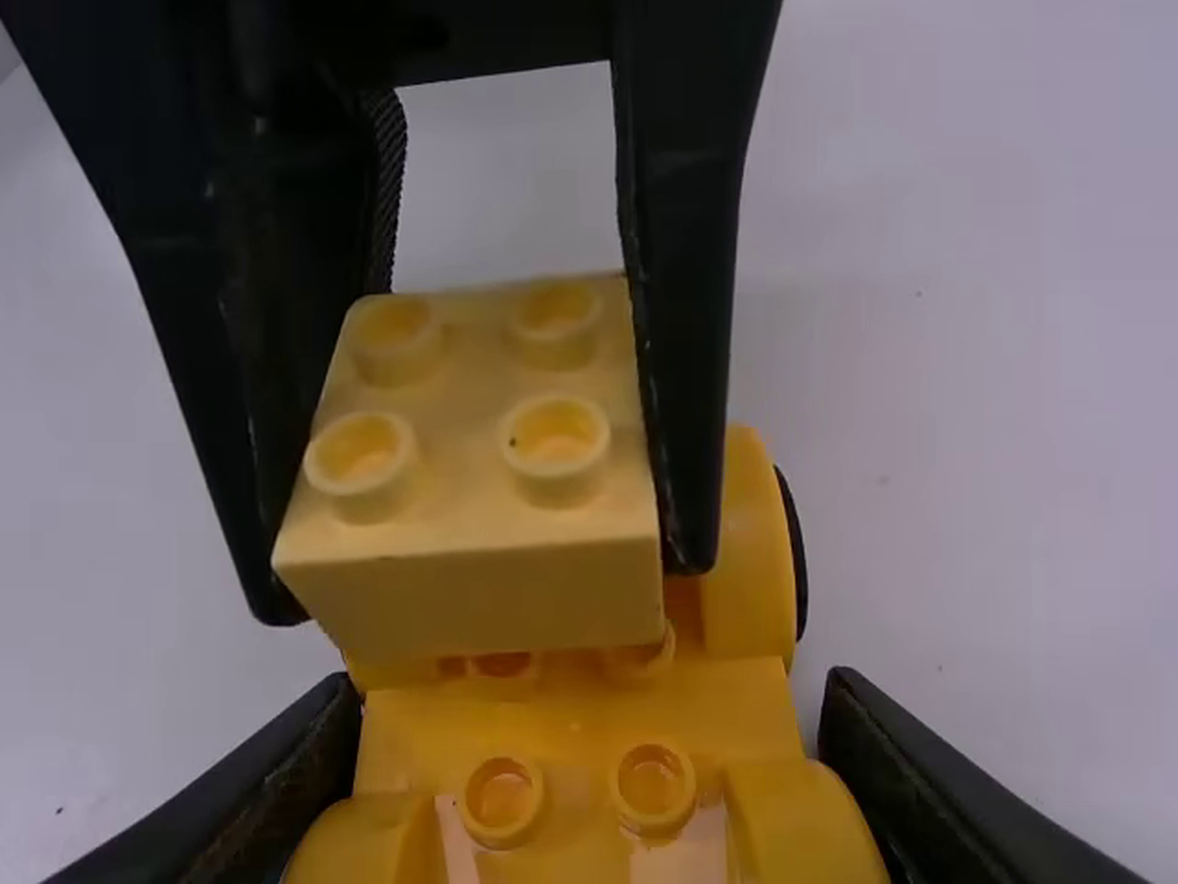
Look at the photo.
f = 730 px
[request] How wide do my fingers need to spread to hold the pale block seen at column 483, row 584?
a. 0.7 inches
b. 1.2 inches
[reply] b. 1.2 inches
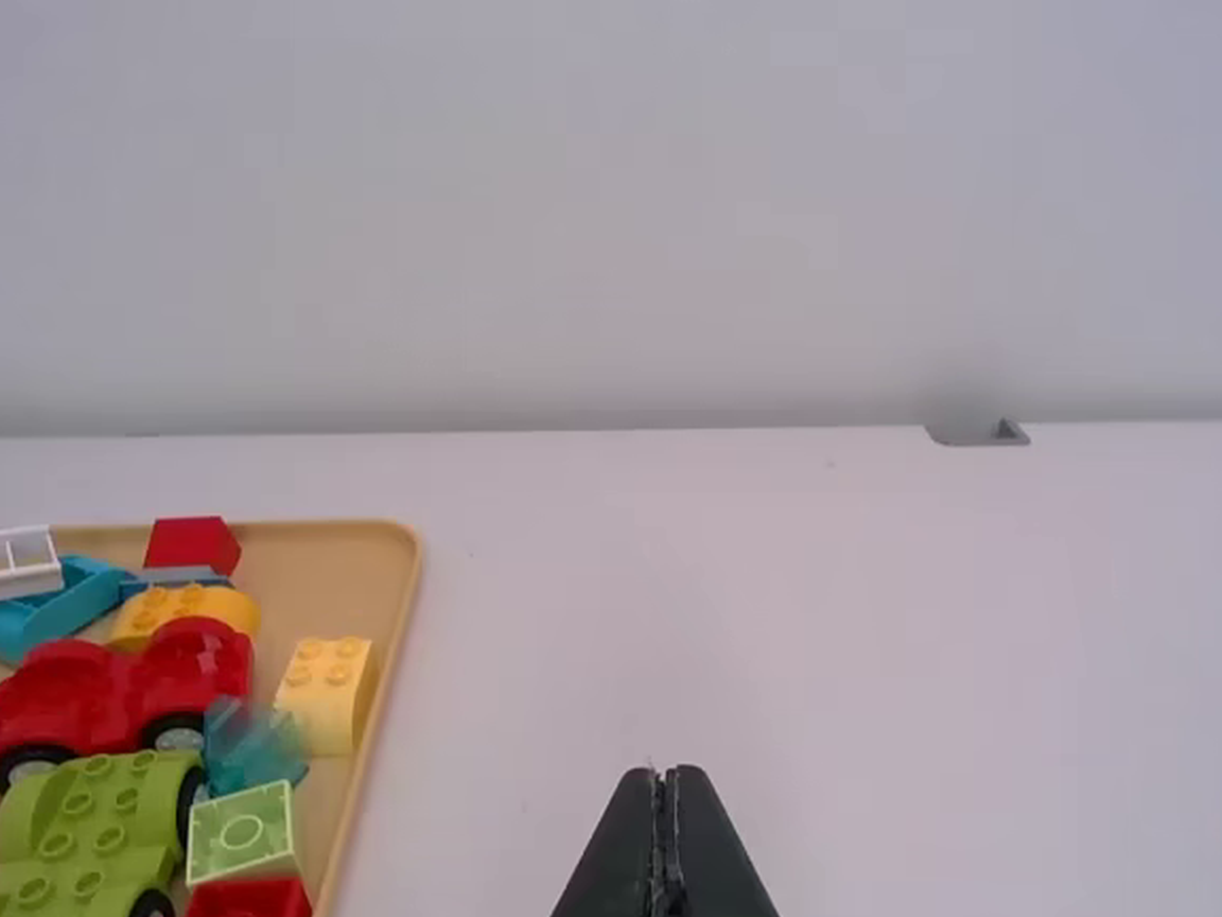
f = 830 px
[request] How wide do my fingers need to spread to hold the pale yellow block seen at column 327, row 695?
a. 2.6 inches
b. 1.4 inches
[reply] b. 1.4 inches
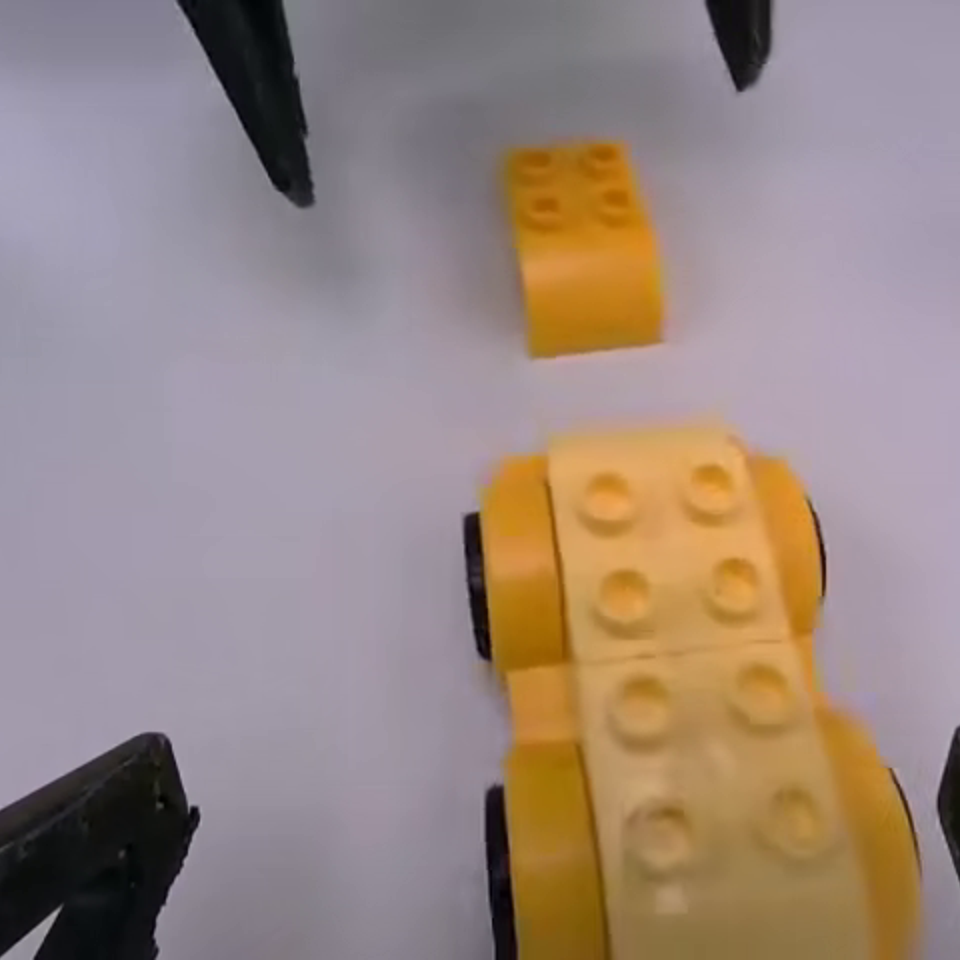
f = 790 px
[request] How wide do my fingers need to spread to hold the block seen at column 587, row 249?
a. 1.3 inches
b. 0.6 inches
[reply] a. 1.3 inches
